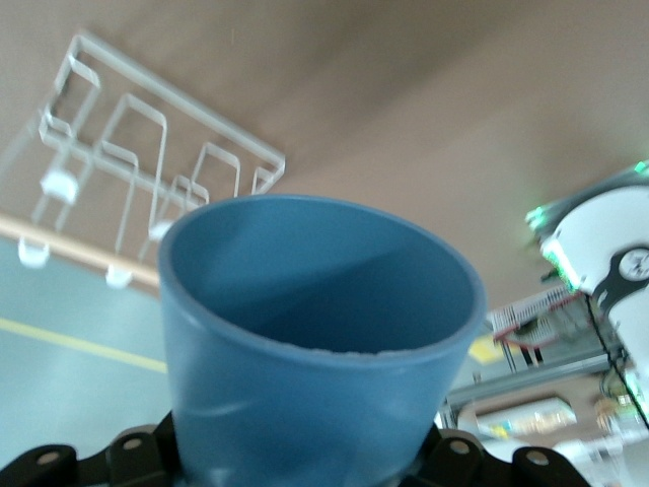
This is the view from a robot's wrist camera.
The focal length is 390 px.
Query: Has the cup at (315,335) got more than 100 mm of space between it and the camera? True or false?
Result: true
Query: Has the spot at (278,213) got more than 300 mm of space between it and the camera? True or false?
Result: false
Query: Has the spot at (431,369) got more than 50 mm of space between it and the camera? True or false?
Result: true
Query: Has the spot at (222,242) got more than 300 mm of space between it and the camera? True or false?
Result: false
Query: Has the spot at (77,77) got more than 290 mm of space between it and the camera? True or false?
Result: true
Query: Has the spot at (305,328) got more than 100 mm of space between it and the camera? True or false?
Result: true
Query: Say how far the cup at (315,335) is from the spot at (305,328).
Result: about 7 mm
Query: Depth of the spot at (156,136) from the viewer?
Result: about 426 mm
